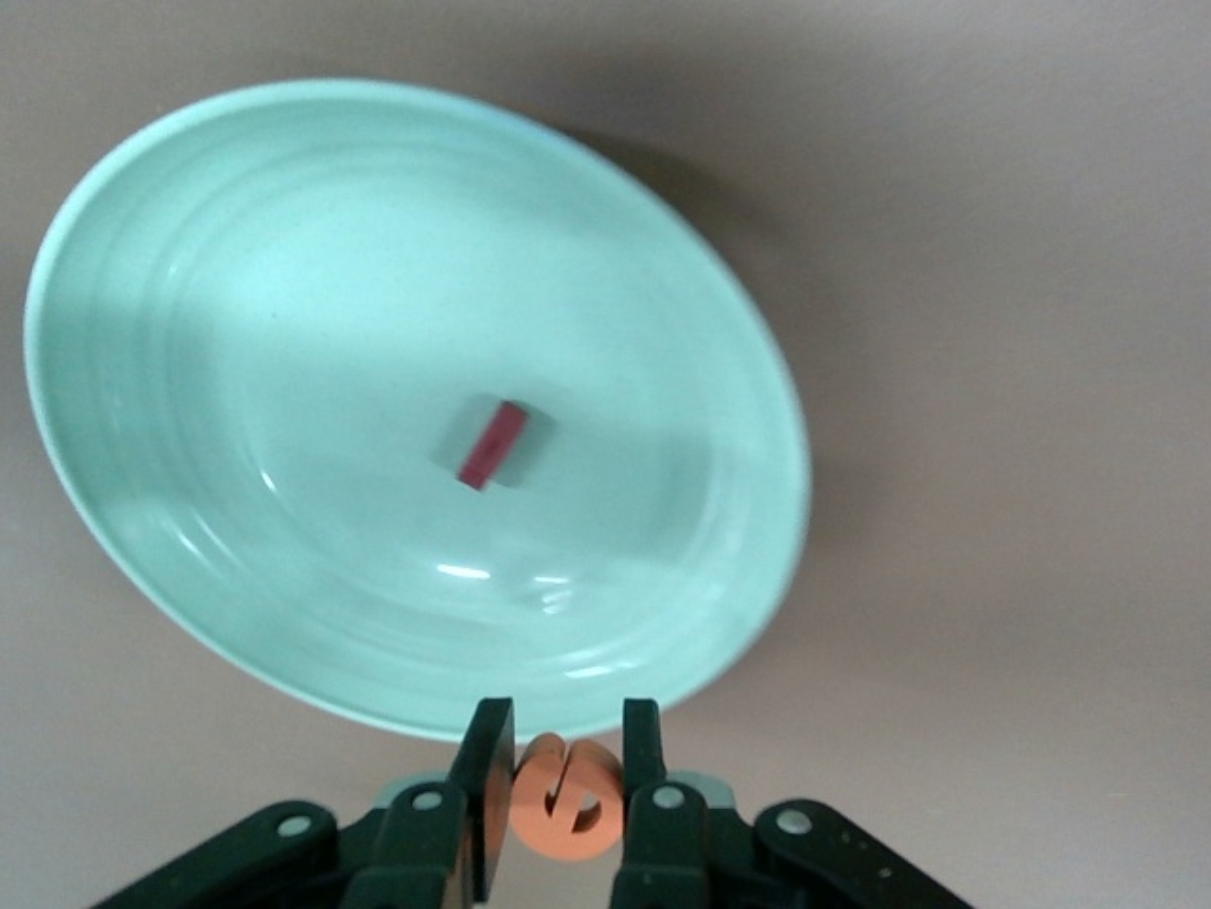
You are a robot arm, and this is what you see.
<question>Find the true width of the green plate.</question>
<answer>About 19.0 centimetres.</answer>
